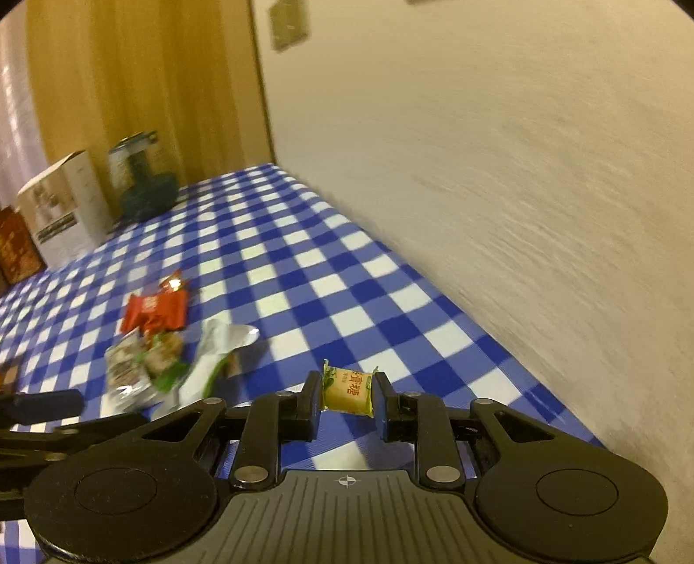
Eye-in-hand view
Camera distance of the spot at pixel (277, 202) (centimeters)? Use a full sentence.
The spot at pixel (277, 202) lies at roughly 49.5cm from the camera.
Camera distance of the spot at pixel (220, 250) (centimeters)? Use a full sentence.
The spot at pixel (220, 250) lies at roughly 39.4cm from the camera.
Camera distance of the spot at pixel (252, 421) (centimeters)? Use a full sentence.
The spot at pixel (252, 421) lies at roughly 7.5cm from the camera.
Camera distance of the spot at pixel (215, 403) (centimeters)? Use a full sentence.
The spot at pixel (215, 403) lies at roughly 8.5cm from the camera.
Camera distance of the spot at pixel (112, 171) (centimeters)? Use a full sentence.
The spot at pixel (112, 171) lies at roughly 47.6cm from the camera.
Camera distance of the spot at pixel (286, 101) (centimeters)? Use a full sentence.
The spot at pixel (286, 101) lies at roughly 51.3cm from the camera.
